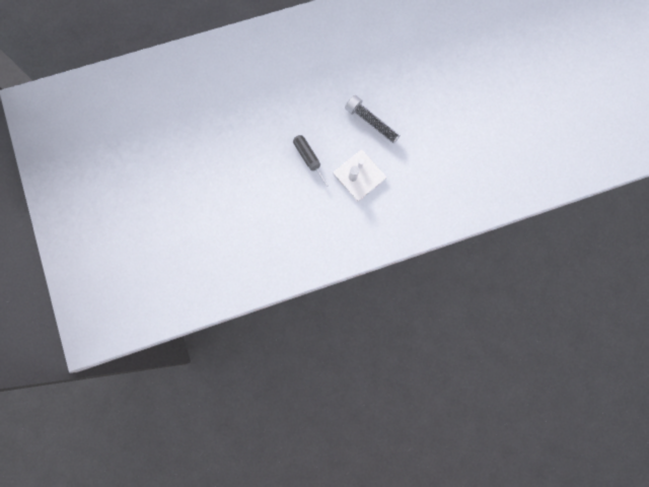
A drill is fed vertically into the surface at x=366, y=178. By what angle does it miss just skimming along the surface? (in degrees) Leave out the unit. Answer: 90
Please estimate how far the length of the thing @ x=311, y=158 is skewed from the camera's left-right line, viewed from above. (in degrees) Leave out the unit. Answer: 59
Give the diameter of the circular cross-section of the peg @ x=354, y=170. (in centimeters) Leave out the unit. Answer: 1.6
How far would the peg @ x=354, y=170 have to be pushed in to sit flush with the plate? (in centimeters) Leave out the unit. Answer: 3.7
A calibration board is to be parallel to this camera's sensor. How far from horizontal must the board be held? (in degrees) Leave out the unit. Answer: 11
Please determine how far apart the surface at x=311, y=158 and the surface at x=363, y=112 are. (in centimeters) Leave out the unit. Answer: 12.6
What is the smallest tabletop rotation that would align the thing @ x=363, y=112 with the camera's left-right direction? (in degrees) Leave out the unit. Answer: 41
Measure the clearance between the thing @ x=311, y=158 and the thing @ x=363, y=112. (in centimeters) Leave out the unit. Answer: 9.0
